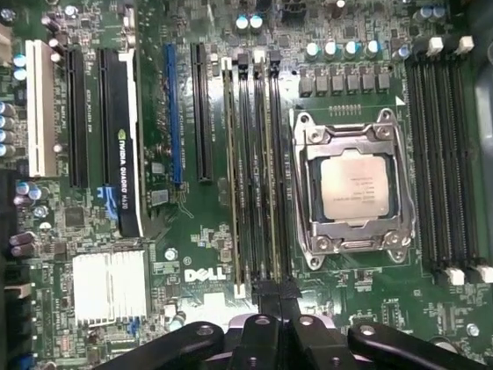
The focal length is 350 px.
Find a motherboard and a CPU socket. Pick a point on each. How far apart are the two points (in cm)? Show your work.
Motherboard: pixel (267, 123), depth ≈ 23.0 cm
CPU socket: pixel (353, 202), depth ≈ 22.3 cm
Gap across the image ≈ 7.5 cm
Depth gap = 23.0 − 22.3 = 0.7 cm
Straight-line distance = √(gap across the image² + depth gap²) = √(7.5² + 0.7²) = 7.5 cm
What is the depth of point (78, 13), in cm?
23.2
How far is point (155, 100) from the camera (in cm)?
18.4
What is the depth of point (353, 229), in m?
0.223
